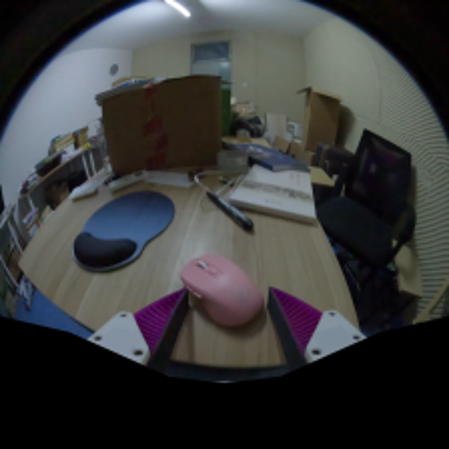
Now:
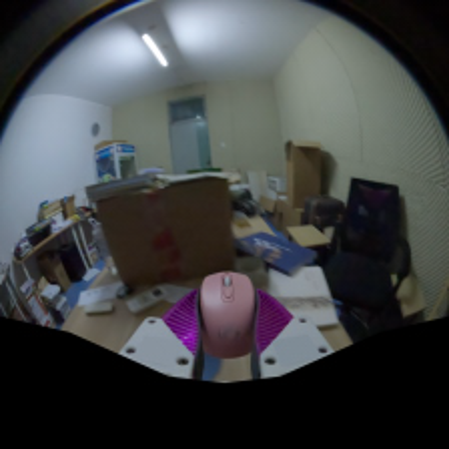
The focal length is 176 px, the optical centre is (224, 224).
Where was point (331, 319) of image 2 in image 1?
[308, 213]
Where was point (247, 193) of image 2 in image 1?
[257, 119]
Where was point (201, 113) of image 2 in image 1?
[225, 55]
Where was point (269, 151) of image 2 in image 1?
[292, 98]
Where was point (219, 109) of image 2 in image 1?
[244, 53]
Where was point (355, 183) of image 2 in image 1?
[368, 135]
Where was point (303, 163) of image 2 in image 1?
[321, 110]
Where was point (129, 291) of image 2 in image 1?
[115, 177]
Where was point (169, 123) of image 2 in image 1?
[191, 62]
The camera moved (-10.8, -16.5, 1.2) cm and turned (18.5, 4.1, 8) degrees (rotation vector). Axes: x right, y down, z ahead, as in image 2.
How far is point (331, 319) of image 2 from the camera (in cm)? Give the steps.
Same point in image 1: (308, 213)
Lens distortion: too large to triangulate
Depth ~ 30.6 cm
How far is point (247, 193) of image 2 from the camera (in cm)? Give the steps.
Same point in image 1: (257, 119)
Lens distortion: too large to triangulate
Depth ~ 129.9 cm
